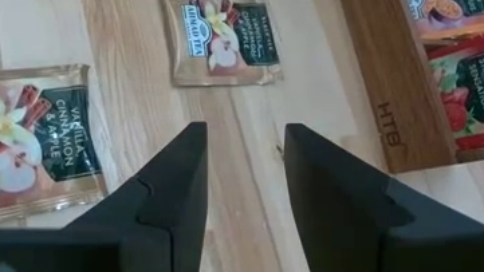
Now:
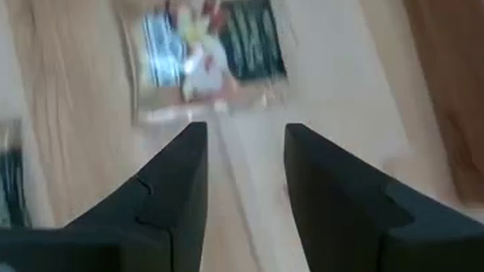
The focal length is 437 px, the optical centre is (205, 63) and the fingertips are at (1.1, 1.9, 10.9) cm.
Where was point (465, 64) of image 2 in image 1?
[394, 68]
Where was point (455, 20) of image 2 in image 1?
[387, 38]
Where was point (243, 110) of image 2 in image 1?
[249, 84]
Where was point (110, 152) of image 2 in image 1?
[154, 103]
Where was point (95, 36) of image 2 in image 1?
[145, 14]
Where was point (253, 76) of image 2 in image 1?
[256, 60]
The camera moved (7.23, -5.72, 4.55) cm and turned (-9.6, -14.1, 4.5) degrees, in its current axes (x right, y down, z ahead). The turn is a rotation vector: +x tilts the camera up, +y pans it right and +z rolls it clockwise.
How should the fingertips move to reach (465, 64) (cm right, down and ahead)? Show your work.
In image 1: (394, 68)
Lens distortion: small
Without the rotation = (394, 68) rotated by (9.6, 14.1, -4.5) degrees = (542, -34)
Disparity in y = -34 - 64 = -98 px
Pixels from centre = -34 - 63 = -97 px
Depth = (focal length * move down - pixels from centre * move ahead) / disparity = (437 * (-5.72) - (-97) * 4.55) / (-98) = (-2499.64 - (-441.35)) / (-98) = -2058.29 / (-98) = 21.0 cm
Right of the camera ≈ 12.7 cm
Down from the camera ≈ 0.1 cm
From the fingertips = (right, down, depth) - fingertips = (12.7, 0.1, 21.0) - (1.1, 1.9, 10.9) = (11.6, -1.8, 10.1) cm
Between the fingers? no
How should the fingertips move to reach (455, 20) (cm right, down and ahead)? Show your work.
In image 1: (387, 38)
Lens distortion: small
Without the rotation = (387, 38) rotated by (9.6, 14.1, -4.5) degrees = (533, -69)
Disparity in y = -69 - 20 = -89 px
Pixels from centre = -69 - 63 = -132 px
Depth = (focal length * move down - pixels from centre * move ahead) / disparity = (437 * (-5.72) - (-132) * 4.55) / (-89) = (-2499.64 - (-600.6)) / (-89) = -1899.04 / (-89) = 21.3 cm
Right of the camera = (x - centre x) * depth / focal length = (455 - 205) * 21.3 / 437 = 12.2 cm
Down from the camera = (y - centre y) * depth / focal length = (20 - 63) * 21.3 / 437 = -2.1 cm
From the fingertips = (right, down, depth) - fingertips = (12.2, -2.1, 21.3) - (1.1, 1.9, 10.9) = (11.1, -4.0, 10.4) cm
Between the fingers? no
